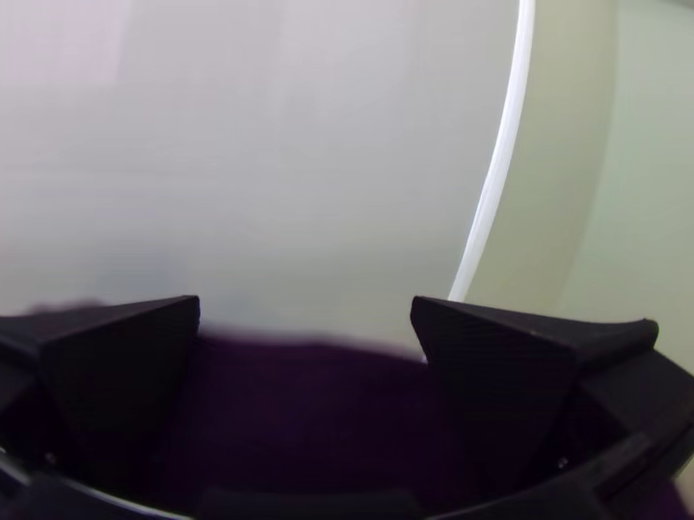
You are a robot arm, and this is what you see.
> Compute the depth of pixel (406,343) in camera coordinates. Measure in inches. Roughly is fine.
20
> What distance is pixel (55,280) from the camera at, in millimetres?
189
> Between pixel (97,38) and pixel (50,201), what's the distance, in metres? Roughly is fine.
0.13
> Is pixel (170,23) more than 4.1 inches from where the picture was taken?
yes
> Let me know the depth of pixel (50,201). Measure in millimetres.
167
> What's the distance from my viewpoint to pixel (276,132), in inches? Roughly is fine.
10
